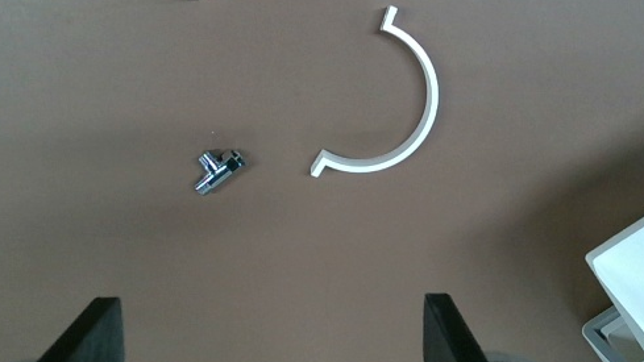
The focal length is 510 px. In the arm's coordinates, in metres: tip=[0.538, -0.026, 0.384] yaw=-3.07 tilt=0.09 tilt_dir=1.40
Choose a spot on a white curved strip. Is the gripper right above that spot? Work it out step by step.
White curved strip: pixel (358, 166)
Spot straight below the gripper: (306, 109)
Gap right in the image ≈ 0.055 m
Gap up in the image ≈ -0.059 m
Image right, in the arm's axes = (cos(yaw), sin(yaw)) = (cos(-3.07), sin(-3.07)) = (-0.997, -0.072)
Image up, in the arm's axes = (-sin(yaw), cos(yaw)) = (0.072, -0.997)
Move = gap right × image right + gap up × image up = 0.055 × (-0.997, -0.072) + (-0.059) × (0.072, -0.997) = (-0.059, 0.055) m
Goal = tip + move = (0.538, -0.026) + (-0.059, 0.055) = (0.479, 0.029) m
Length of the move = √((-0.059)² + 0.055²) = 0.081 m
Lined up (within 0.02 m)? 0.081 ≥ 0.02, so no
